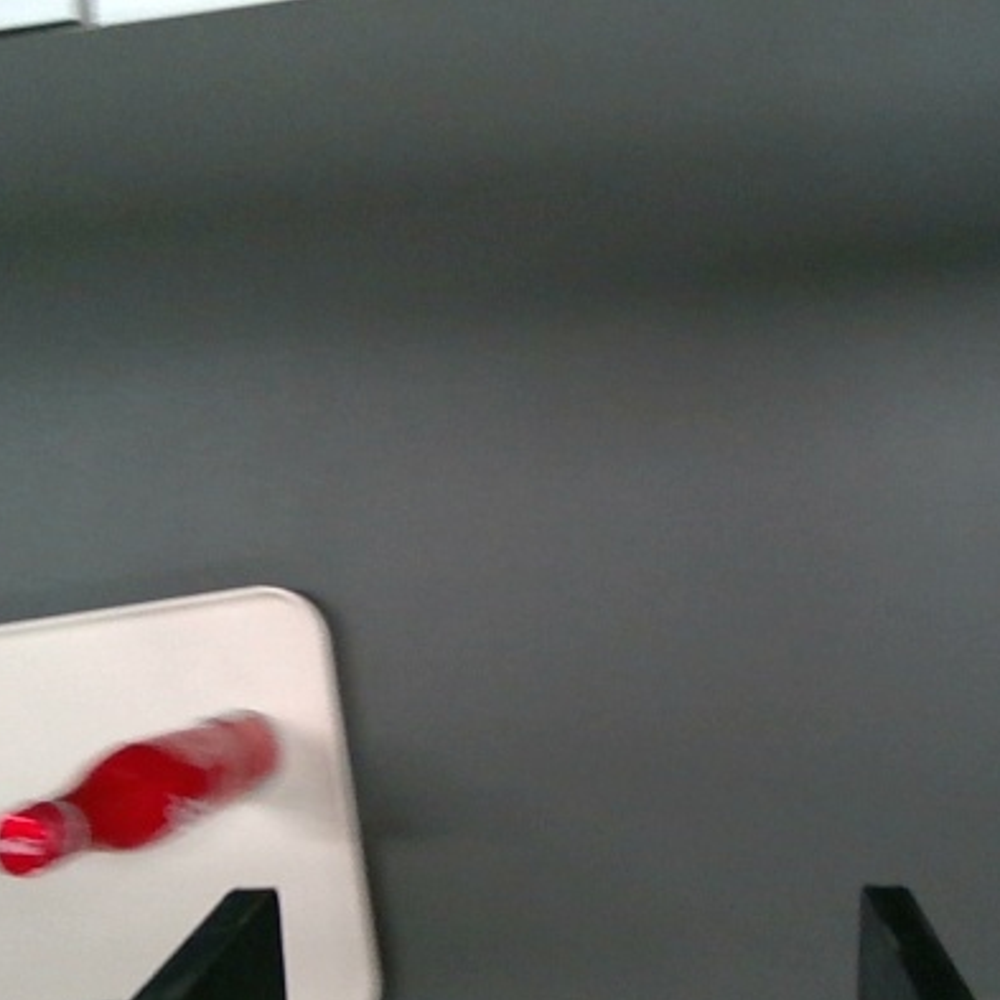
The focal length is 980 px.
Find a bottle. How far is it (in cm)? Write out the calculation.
Pixel: (156, 784)
Opposite edges: (112, 753), (154, 838)
Span in the image = √((154 − 112)² + (838 − 753)²) = 95 px
Real span ≈ 4.2 cm
Depth = focal length × real span / span in the image = 980 × 4.2 / 95 = 43.3 cm
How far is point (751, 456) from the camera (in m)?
0.55
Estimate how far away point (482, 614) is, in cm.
56.3
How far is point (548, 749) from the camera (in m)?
0.56
